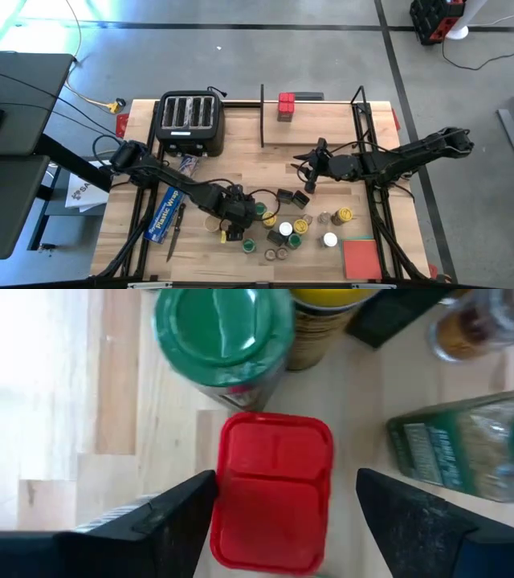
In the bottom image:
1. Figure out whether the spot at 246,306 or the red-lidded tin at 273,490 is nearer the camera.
spot at 246,306
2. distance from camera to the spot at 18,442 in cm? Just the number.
18.9
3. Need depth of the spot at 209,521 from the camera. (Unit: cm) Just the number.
9.7
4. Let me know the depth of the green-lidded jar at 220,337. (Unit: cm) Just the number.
7.8
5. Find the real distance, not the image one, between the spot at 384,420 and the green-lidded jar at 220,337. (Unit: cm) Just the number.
15.0
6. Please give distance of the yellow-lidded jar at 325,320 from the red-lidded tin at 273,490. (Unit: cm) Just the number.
7.3
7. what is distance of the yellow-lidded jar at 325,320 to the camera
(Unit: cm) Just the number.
10.7
